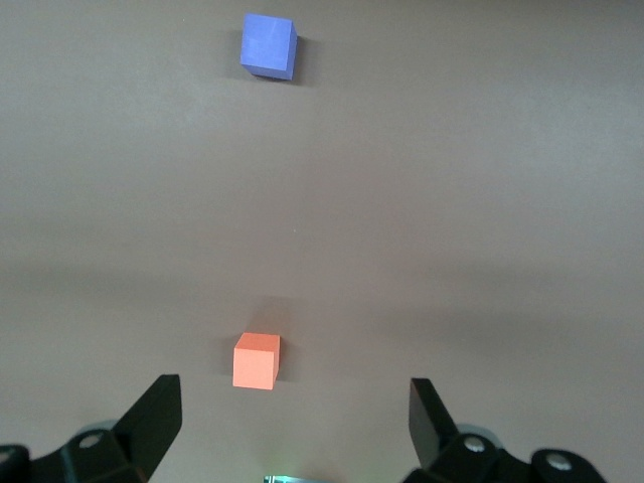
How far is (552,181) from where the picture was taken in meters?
0.56

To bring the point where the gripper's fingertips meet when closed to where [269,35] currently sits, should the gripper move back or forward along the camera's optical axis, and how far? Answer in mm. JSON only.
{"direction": "forward", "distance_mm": 316}

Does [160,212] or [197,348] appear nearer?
[160,212]

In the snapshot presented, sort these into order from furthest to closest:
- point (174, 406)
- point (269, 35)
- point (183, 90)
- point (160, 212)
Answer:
point (160, 212) → point (183, 90) → point (269, 35) → point (174, 406)

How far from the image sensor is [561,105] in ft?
1.78

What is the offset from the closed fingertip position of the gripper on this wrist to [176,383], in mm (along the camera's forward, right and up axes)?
(-13, -47, 5)

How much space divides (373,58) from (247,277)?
1.214 feet

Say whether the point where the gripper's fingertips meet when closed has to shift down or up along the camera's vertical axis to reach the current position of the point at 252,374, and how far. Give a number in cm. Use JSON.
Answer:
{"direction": "down", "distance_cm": 13.8}

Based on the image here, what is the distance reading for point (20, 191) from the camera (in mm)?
594

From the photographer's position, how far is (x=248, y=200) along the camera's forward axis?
58.5 centimetres

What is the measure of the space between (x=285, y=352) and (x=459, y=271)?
1.003 feet

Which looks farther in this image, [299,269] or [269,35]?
[299,269]

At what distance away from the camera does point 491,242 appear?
58.6 cm

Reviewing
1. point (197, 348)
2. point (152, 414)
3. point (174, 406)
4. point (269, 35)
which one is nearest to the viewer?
point (152, 414)

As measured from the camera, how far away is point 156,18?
21.07 inches

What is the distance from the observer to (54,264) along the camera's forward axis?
0.62 metres

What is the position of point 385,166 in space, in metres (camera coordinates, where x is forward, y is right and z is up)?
(0.568, 0.089, 0.112)

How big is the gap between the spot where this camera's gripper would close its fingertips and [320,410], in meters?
0.54

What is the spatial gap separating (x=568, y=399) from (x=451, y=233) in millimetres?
349

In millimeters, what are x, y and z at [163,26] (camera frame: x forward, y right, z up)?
(537, -224, 301)

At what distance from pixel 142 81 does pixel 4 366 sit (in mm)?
538

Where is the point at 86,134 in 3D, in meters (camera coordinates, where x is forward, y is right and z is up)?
(0.572, -0.354, 0.161)

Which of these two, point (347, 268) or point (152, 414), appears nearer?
point (152, 414)

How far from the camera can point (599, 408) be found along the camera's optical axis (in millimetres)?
637

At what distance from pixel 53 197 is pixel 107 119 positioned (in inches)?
5.95

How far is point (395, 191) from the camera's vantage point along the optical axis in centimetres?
57.5

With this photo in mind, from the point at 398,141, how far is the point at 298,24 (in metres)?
0.21
